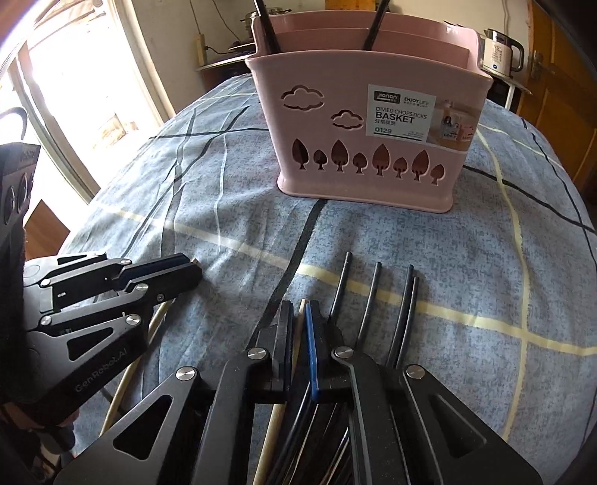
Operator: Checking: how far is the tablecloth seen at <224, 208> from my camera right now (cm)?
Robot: 17.8 centimetres
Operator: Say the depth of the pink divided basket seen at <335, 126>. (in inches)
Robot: 4.9 inches
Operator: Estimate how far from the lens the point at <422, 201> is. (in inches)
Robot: 5.9 inches
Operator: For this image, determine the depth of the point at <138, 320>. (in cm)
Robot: 8.5 centimetres
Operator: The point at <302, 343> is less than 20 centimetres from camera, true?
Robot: Yes
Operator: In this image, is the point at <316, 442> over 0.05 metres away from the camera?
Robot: Yes
